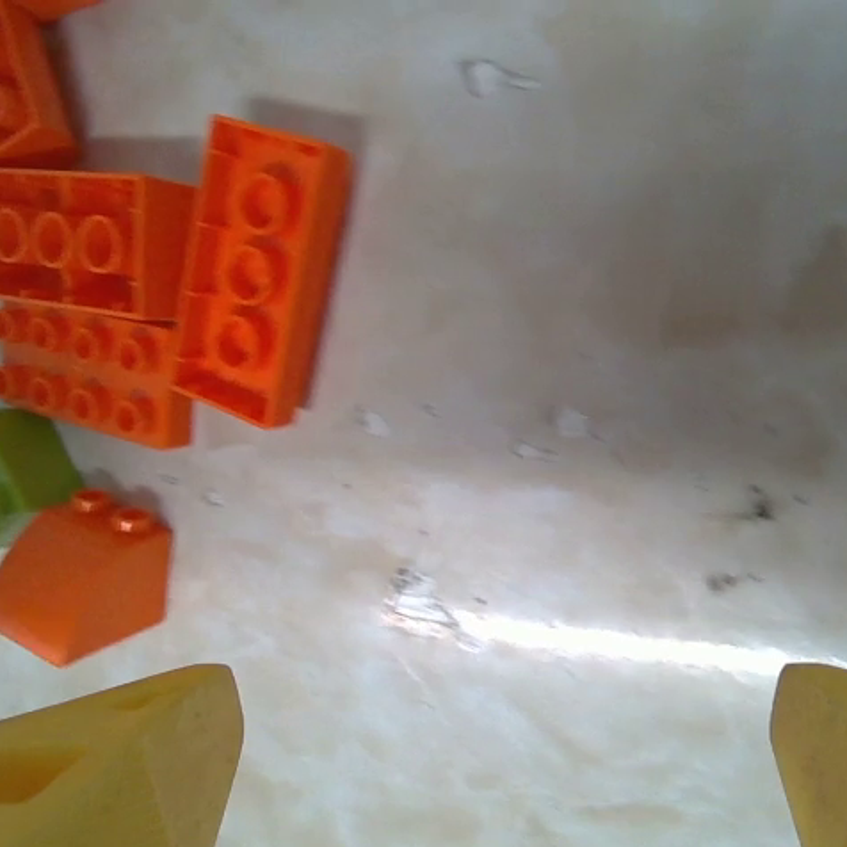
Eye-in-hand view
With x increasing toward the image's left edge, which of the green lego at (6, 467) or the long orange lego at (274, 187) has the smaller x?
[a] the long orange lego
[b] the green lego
a
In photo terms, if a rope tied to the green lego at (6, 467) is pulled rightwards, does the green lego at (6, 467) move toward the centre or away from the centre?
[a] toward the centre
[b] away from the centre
a
